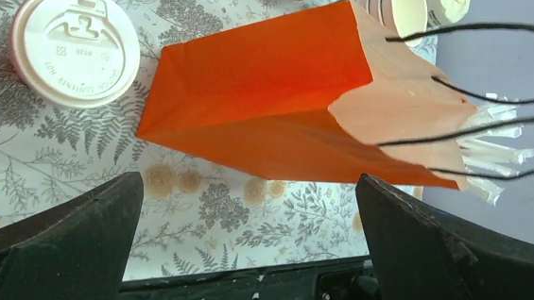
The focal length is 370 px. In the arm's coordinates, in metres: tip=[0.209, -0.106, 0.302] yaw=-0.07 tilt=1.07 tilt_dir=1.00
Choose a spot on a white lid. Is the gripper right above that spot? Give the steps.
White lid: at (75, 41)
Spot straight below the gripper: (64, 155)
Gap right in the image ≈ -0.021 m (as if seen from straight overhead; perspective puts the point's pixel right of the landing spot)
Gap up in the image ≈ 0.087 m
Image right, in the arm's axes = (cos(yaw), sin(yaw)) = (cos(-0.07), sin(-0.07)) = (0.998, -0.070)
Image up, in the arm's axes = (-sin(yaw), cos(yaw)) = (0.070, 0.998)
Move = gap right · image right + gap up · image up = -0.021 · (0.998, -0.070) + 0.087 · (0.070, 0.998) = (-0.015, 0.088) m
Target = tip + move = (0.209, -0.106) + (-0.015, 0.088) = (0.194, -0.018) m
Length of the move = √((-0.015)² + 0.088²) = 0.089 m
Lined up (within 0.02 m)? 0.089 ≥ 0.02, so no
